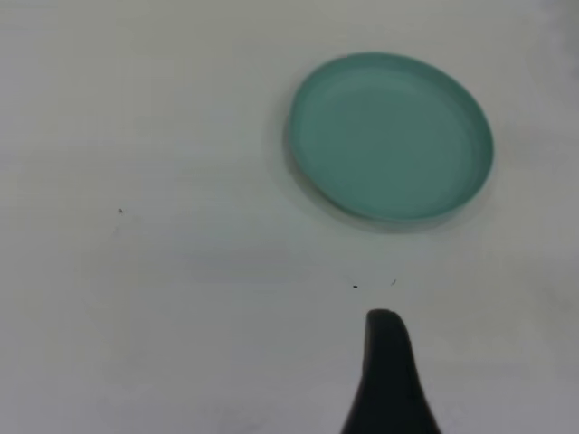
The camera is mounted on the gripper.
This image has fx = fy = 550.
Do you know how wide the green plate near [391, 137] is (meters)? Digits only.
0.196
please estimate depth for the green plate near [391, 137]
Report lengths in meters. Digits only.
0.542
